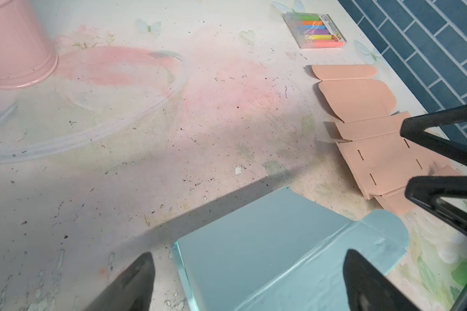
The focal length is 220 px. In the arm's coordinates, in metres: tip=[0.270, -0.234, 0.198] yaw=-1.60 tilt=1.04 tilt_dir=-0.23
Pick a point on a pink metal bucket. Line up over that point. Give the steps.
Pink metal bucket: at (2, 50)
Going straight down, the gripper lands at: (203, 268)
Error right in the picture ~ -0.233 m
Error up in the picture ~ 0.195 m
Picture right, in the arm's axes = (cos(yaw), sin(yaw)) = (cos(-1.60), sin(-1.60)) = (-0.029, -1.000)
Picture up, in the arm's axes = (-sin(yaw), cos(yaw)) = (1.000, -0.029)
Move = error right * picture right + error up * picture up = -0.233 * (-0.029, -1.000) + 0.195 * (1.000, -0.029) = (0.202, 0.227) m
Goal = tip + move = (0.270, -0.234) + (0.202, 0.227) = (0.472, -0.007) m
Length of the move = sqrt(0.202**2 + 0.227**2) = 0.304 m
Already lined up (within 0.02 m)? 0.304 >= 0.02, so no
